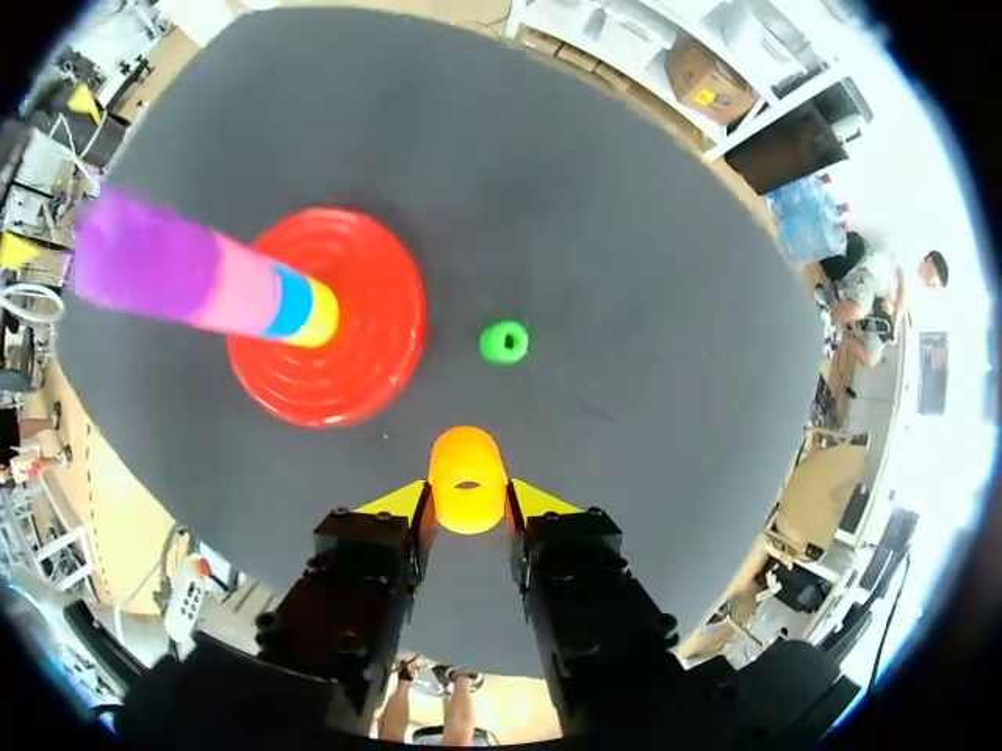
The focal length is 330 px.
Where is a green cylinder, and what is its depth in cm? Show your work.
Pixel: (503, 340)
Opposite edges: (504, 321), (504, 363)
Span in pixels = 363 - 321 = 42 px
Actual span ≈ 2.7 cm
Depth = focal length × actual span / span in pixels = 330 × 2.7 / 42 = 21.2 cm
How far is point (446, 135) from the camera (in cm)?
24.6
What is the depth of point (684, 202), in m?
0.28
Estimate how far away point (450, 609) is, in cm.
26.9
